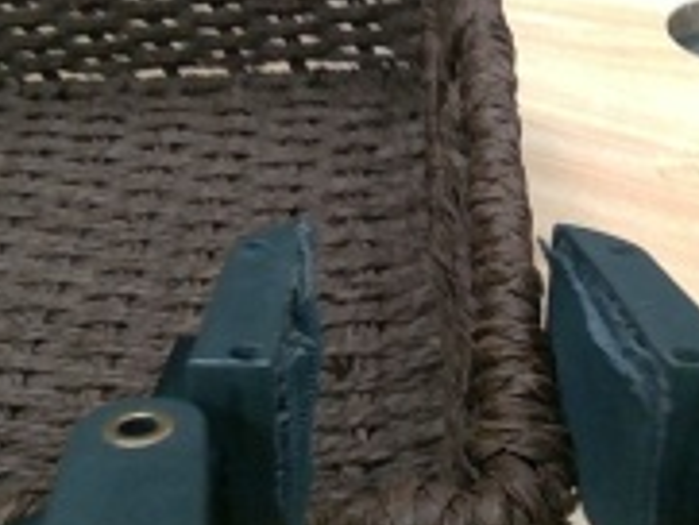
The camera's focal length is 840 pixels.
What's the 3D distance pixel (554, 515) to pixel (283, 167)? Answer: Roughly 21.5 cm.
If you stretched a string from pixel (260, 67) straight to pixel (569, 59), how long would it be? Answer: Roughly 12.8 cm.
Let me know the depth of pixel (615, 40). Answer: Roughly 35.3 cm.
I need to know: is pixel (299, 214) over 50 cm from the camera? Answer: No.
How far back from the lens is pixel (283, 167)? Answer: Roughly 29.2 cm.
